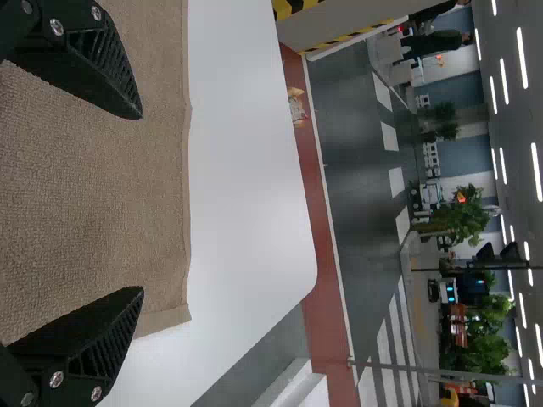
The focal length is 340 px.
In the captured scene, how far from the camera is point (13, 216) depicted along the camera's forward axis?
19.0 cm

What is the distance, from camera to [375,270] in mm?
4465

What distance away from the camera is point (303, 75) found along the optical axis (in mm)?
2980

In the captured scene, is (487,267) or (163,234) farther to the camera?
(487,267)

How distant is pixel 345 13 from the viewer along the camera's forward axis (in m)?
2.291

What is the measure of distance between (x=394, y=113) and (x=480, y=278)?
632.0 cm

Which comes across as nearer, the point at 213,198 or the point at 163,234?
the point at 163,234

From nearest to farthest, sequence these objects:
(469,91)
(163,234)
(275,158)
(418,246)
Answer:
(163,234) → (275,158) → (418,246) → (469,91)

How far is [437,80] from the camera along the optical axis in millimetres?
11284

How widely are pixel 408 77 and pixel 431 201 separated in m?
3.216

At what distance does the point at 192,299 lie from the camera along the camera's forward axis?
31.1cm

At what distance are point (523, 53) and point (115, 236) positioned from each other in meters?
8.728

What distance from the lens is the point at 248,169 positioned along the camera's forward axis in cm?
42.6

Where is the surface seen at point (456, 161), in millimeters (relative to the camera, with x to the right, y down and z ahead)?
(6550, -1449, 11994)

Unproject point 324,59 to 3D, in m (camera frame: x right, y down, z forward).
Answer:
(0.537, -1.556, 3.643)

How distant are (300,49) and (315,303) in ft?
6.866

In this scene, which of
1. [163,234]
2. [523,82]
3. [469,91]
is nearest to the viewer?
[163,234]

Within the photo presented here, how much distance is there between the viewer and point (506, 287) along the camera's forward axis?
1091.6cm

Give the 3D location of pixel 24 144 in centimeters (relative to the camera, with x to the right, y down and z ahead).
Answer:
(-15.1, -3.4, 19.9)

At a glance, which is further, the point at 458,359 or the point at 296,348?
the point at 458,359

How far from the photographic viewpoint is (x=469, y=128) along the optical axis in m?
11.514

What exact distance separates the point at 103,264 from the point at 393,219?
6348 mm

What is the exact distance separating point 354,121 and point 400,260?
9.961ft
